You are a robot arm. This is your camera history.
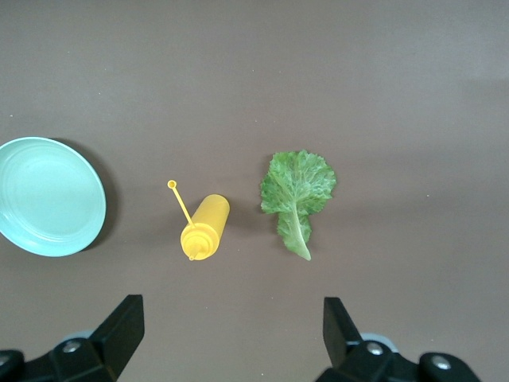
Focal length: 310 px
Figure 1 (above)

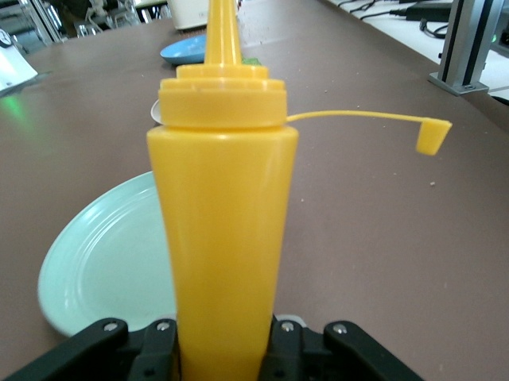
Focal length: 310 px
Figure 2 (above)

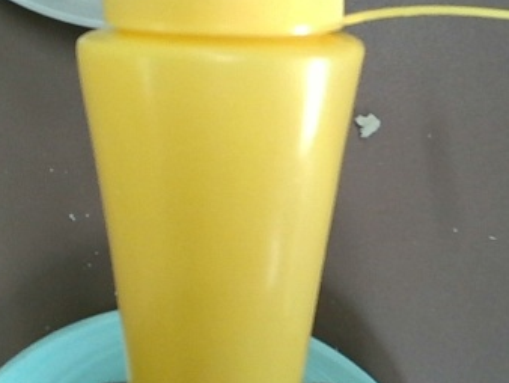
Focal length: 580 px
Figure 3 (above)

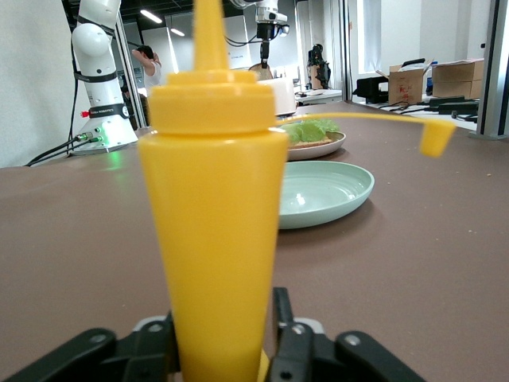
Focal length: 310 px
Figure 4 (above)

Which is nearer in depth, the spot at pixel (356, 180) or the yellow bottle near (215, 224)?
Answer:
yellow bottle near (215, 224)
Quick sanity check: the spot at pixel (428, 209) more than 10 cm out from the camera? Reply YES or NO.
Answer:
YES
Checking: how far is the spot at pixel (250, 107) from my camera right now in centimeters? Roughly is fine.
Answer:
7
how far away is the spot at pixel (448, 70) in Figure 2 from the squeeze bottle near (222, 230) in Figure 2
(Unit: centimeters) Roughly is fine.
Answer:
47
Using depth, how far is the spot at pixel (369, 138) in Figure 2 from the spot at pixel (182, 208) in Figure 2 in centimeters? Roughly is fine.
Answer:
34
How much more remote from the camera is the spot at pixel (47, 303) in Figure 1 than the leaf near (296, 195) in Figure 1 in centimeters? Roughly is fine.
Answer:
8
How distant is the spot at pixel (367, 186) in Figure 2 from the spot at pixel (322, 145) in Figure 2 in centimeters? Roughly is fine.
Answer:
9
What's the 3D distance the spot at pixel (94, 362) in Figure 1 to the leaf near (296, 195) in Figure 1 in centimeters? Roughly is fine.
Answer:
40
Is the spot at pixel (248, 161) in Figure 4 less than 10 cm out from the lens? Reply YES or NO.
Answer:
YES
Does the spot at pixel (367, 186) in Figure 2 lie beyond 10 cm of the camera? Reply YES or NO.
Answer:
YES
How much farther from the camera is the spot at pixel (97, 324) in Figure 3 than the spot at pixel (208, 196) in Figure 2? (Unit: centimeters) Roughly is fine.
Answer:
14
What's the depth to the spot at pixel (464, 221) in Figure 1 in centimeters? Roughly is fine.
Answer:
51
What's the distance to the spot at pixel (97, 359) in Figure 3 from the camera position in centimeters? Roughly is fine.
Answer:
23
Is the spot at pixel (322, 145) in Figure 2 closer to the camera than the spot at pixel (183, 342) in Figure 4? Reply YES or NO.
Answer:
NO
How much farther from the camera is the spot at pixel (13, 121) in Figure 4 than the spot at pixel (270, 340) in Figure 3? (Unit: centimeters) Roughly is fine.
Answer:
100
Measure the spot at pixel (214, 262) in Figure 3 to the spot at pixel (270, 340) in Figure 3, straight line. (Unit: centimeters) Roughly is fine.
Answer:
2
